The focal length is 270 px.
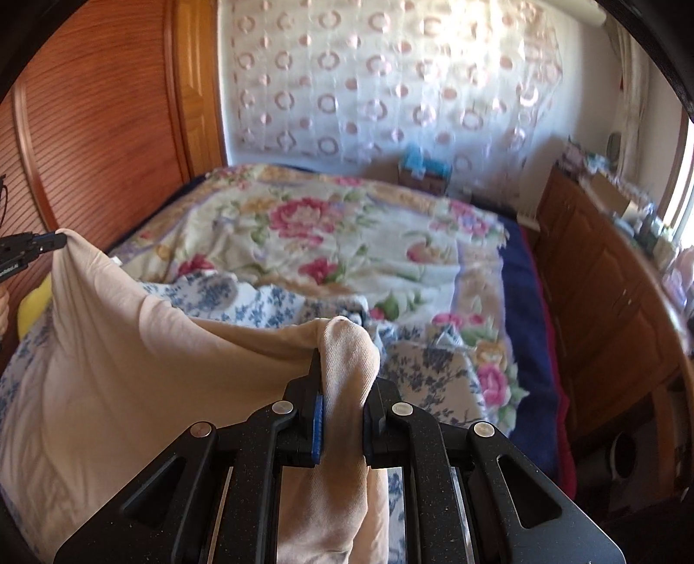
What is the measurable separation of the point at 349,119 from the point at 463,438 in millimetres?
1840

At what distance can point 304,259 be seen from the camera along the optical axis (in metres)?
0.752

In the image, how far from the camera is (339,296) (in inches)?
22.93

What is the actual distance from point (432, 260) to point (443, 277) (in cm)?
7.7

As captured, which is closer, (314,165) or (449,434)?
(449,434)

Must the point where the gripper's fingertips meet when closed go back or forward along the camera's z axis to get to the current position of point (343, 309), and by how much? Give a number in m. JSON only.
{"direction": "forward", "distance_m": 0.404}

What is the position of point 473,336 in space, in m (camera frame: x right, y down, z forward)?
(0.324, 0.118, 0.586)

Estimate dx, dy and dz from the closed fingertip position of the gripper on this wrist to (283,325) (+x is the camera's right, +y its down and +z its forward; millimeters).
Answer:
(-122, 45, 437)

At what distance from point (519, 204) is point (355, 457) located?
1.983 metres

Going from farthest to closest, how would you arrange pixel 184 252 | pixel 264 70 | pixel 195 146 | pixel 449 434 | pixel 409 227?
pixel 195 146 → pixel 264 70 → pixel 409 227 → pixel 184 252 → pixel 449 434

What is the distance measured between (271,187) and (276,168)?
182 millimetres

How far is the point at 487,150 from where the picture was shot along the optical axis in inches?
52.60

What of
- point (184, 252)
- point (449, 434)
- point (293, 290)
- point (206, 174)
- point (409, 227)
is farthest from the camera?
point (206, 174)

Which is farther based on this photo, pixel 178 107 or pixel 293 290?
pixel 178 107

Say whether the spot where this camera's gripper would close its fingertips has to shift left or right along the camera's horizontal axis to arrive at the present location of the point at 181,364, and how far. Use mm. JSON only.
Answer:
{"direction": "left", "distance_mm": 93}

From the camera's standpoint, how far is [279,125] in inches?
64.54

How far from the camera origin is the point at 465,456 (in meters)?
0.059

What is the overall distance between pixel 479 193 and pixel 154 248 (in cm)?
181.8

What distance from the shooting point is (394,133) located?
59.05 inches

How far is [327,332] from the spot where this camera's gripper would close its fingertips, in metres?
0.034

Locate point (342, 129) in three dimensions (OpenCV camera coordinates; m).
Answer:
(0.021, -1.050, 1.566)

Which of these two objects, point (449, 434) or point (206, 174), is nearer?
point (449, 434)

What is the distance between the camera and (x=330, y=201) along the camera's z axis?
1.002 m

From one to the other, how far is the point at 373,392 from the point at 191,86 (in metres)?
2.127

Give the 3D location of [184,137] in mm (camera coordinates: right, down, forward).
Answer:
(-707, -686, 931)

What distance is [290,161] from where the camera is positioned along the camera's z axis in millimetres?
1824

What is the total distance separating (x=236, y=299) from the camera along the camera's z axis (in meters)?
0.503
